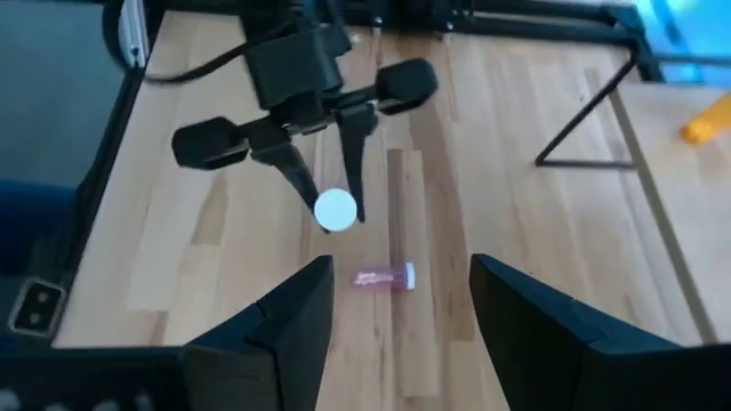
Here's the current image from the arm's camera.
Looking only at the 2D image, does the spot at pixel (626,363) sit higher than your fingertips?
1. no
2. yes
1
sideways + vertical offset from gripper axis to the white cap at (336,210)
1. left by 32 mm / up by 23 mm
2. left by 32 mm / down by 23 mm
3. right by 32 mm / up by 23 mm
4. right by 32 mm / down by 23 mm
2
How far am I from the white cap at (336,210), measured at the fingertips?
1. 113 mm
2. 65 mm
1
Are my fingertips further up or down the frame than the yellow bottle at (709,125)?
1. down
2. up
1
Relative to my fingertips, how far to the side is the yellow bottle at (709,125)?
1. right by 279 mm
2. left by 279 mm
1
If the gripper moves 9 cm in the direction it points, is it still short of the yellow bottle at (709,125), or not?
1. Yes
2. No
1
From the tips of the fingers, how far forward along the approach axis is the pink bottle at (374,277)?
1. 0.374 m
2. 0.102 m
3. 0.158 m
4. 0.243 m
4
